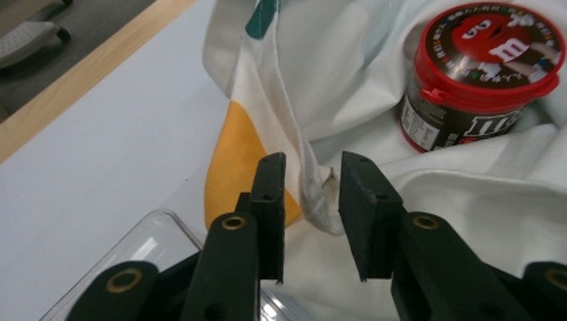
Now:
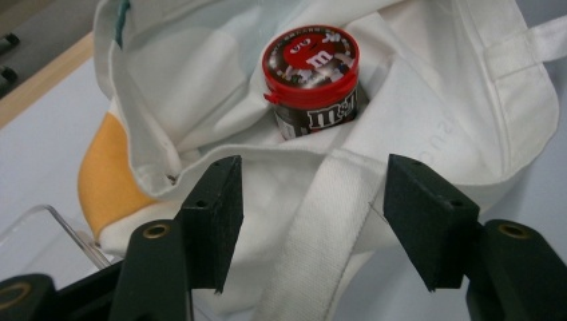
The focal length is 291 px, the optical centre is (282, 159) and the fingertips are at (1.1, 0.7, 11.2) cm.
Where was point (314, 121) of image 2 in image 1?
[476, 127]
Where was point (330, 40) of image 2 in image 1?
[520, 24]
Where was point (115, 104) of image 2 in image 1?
[246, 93]
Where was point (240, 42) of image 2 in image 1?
[371, 17]
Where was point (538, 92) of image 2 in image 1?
out of view
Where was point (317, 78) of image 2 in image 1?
[509, 76]
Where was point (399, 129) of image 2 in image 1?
out of view
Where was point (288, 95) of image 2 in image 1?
[458, 94]
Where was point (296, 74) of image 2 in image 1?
[476, 68]
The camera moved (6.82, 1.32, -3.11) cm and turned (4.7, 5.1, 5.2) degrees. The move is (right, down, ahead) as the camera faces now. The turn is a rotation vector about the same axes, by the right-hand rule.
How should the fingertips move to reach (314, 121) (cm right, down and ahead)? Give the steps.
Match in image 1: (476, 127)
Lens distortion: small
Corrected for the turn = (476, 127) rotated by (-4.7, -5.1, -5.2) degrees = (437, 137)
Parallax in x = 437 − 314 = 123 px
Pixels from centre = 437 − 282 = 155 px
Depth = (focal length × move right − pixels from centre × move ahead) / parallax = (291 × 6.82 − 155 × (-3.11)) / 123 = (1984.62 − (-482.05)) / 123 = 2466.67 / 123 = 20.1 cm
Right of the camera = (x − centre x) × depth / focal length = (314 − 282) × 20.1 / 291 = 2.2 cm
Down from the camera = (y − centre y) × depth / focal length = (121 − 159) × 20.1 / 291 = -2.6 cm
From the fingertips = (right, down, depth) − fingertips = (2.2, -2.6, 20.1) − (1.1, 0.7, 11.2) = (1.1, -3.3, 8.9) cm
Between the fingers? no
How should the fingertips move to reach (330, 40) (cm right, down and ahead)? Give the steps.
Match in image 1: (520, 24)
Lens distortion: small
Corrected for the turn = (520, 24) rotated by (-4.7, -5.1, -5.2) degrees = (462, 42)
Parallax in x = 462 − 330 = 132 px
Pixels from centre = 462 − 282 = 180 px
Depth = (focal length × move right − pixels from centre × move ahead) / parallax = (291 × 6.82 − 180 × (-3.11)) / 132 = (1984.62 − (-559.8)) / 132 = 2544.42 / 132 = 19.3 cm
Right of the camera = (x − centre x) × depth / focal length = (330 − 282) × 19.3 / 291 = 3.2 cm
Down from the camera = (y − centre y) × depth / focal length = (40 − 159) × 19.3 / 291 = -7.9 cm
From the fingertips = (right, down, depth) − fingertips = (3.2, -7.9, 19.3) − (1.1, 0.7, 11.2) = (2.1, -8.6, 8.1) cm
Between the fingers? no
